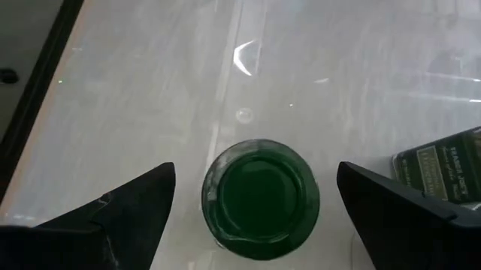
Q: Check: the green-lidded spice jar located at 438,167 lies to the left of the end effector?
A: no
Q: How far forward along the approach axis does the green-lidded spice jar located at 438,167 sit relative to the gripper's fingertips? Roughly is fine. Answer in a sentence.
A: It's 4cm.
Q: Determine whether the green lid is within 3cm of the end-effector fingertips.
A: yes
